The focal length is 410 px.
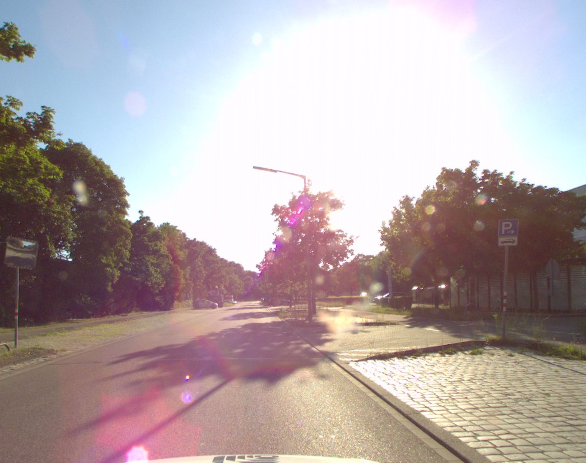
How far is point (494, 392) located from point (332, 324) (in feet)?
45.9

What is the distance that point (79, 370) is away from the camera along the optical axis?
27.4ft

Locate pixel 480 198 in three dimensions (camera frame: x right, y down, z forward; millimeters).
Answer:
(11418, -1788, 27853)

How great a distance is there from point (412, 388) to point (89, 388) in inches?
216

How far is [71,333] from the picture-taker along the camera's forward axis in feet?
60.0

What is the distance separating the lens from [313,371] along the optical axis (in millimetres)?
8124

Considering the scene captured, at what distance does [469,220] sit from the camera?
93.3 ft

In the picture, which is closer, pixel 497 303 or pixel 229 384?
pixel 229 384

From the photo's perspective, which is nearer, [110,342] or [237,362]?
[237,362]

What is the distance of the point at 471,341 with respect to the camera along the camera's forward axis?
36.0ft

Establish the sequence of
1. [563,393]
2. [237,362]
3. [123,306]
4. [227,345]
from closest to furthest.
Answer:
[563,393] < [237,362] < [227,345] < [123,306]

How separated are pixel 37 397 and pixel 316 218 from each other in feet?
91.0

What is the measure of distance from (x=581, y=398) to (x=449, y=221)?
923 inches

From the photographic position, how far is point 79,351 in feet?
39.3

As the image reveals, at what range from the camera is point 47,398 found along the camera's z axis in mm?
5807

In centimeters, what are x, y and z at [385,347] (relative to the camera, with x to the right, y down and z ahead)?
(249, 317, 1118)

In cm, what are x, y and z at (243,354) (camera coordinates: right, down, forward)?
(-138, 325, 1052)

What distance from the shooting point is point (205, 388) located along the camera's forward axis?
637 centimetres

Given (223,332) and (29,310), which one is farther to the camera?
(29,310)

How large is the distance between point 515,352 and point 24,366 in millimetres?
12001

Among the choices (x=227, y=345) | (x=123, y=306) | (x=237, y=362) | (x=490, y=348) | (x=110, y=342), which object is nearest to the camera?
(x=237, y=362)

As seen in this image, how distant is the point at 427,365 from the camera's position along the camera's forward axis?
8.53m

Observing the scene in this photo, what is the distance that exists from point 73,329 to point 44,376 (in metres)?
14.8
